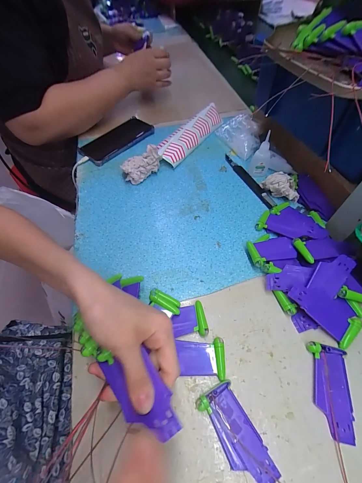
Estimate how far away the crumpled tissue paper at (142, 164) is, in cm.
44.6
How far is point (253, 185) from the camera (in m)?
0.429
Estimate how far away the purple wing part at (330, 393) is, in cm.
24.9
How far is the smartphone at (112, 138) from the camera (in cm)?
52.5
